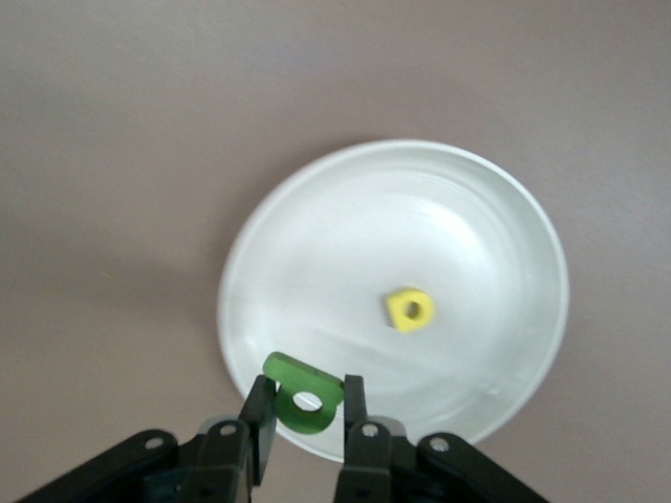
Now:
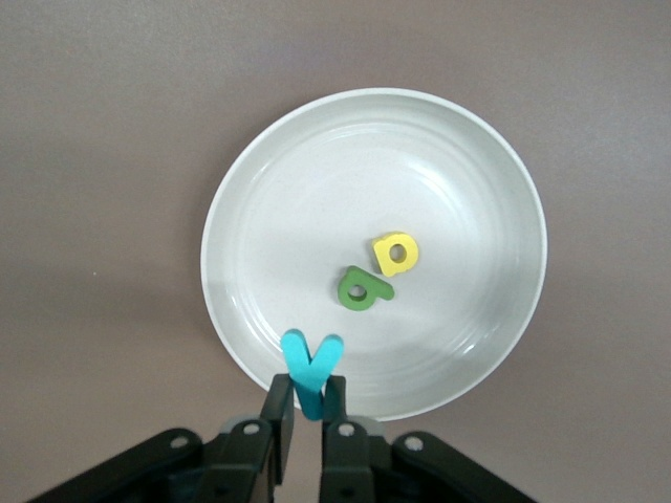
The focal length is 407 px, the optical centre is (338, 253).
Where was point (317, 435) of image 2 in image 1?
[301, 469]
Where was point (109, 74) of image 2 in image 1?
[160, 76]
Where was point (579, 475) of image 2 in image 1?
out of view
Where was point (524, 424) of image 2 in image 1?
hidden
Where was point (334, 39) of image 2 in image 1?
[394, 83]
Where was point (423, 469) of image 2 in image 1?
on the gripper
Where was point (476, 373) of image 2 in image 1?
[473, 431]
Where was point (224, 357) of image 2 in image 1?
[222, 379]
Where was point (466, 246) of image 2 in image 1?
[483, 305]
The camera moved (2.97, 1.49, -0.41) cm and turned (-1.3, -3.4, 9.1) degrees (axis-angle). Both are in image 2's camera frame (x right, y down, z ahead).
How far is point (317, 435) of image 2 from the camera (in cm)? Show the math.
Match in image 1: (301, 469)
Lens distortion: small
Corrected for the turn = (301, 469) rotated by (1.3, 3.4, -9.1) degrees = (359, 458)
Parallax in x = 359 − 317 = 42 px
Pixels from centre = 359 − 338 = 21 px
Depth = (focal length × move right − pixels from centre × move ahead) / parallax = (407 × 2.97 − 21 × (-0.41)) / 42 = (1208.79 − (-8.61)) / 42 = 1217.4 / 42 = 29.0 cm
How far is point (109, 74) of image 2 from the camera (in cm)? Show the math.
Match in image 1: (160, 76)
Lens distortion: small
Corrected for the turn = (160, 76) rotated by (1.3, 3.4, -9.1) degrees = (161, 98)
Parallax in x = 161 − 109 = 52 px
Pixels from centre = 161 − 338 = -177 px
Depth = (focal length × move right − pixels from centre × move ahead) / parallax = (407 × 2.97 − (-177) × (-0.41)) / 52 = (1208.79 − 72.57) / 52 = 1136.22 / 52 = 21.9 cm
